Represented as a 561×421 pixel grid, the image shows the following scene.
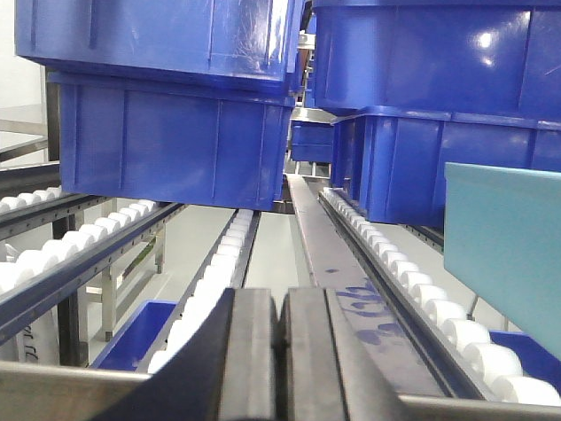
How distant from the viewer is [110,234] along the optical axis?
493 mm

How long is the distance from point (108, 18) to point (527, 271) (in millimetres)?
527

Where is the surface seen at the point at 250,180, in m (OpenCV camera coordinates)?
(-0.046, -0.046, 0.666)

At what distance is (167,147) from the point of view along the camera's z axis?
64.5cm

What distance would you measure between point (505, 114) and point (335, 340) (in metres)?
0.666

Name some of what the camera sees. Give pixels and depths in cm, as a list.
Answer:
- roller tracks [387,265]: 44.7 cm

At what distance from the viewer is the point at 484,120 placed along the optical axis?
61.3cm

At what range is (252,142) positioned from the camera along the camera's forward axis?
65.1 centimetres

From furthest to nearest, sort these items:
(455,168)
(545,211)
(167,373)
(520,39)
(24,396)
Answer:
(520,39) > (455,168) > (545,211) > (24,396) > (167,373)

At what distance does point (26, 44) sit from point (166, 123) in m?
0.197

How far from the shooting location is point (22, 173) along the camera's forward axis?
695 millimetres

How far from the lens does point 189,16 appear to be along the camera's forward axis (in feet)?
1.768

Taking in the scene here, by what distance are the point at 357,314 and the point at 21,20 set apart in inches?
21.13

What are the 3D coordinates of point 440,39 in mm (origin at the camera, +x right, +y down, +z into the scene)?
(234, -251, 643)

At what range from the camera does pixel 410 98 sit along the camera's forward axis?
664 millimetres

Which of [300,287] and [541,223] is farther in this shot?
[541,223]

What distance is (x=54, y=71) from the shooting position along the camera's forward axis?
0.602 meters

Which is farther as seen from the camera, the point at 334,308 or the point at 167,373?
the point at 334,308
